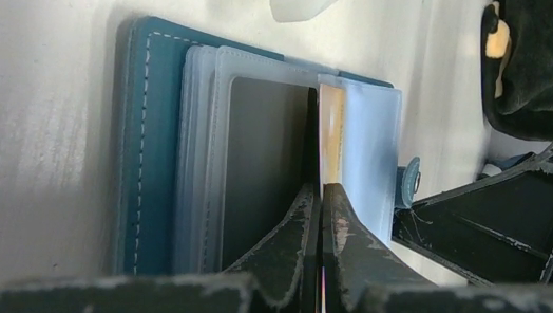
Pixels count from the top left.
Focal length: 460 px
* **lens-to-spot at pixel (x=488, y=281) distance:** 19.7 cm.
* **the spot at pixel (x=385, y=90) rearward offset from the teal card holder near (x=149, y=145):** 10.3 cm.
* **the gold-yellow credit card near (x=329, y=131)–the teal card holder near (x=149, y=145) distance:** 7.4 cm.
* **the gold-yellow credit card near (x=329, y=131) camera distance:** 15.6 cm.
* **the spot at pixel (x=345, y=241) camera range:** 9.4 cm.
